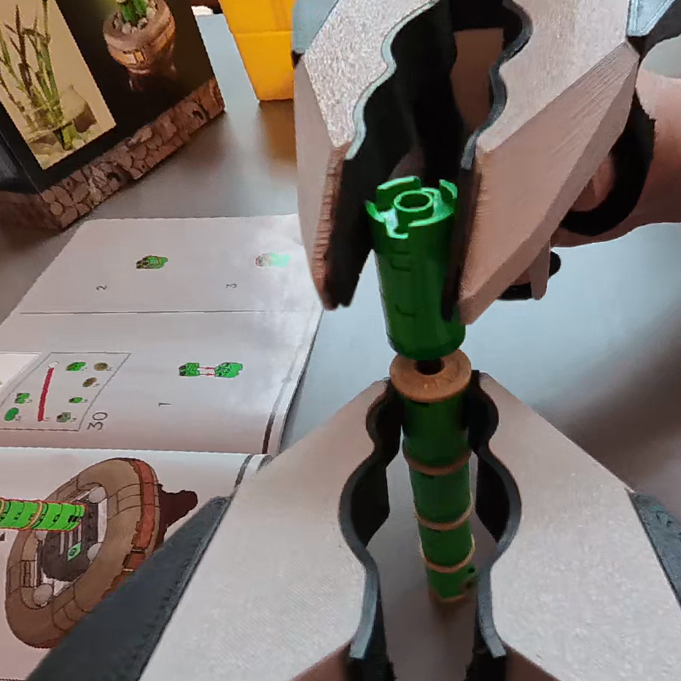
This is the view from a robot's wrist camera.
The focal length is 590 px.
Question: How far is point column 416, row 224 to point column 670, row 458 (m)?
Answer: 0.174

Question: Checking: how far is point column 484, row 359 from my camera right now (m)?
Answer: 0.270

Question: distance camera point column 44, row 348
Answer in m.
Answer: 0.335

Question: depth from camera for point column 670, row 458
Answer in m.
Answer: 0.209

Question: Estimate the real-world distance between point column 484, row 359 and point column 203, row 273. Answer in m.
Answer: 0.178

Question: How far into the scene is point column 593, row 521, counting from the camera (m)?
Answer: 0.081

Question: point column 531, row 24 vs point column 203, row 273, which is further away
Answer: point column 203, row 273

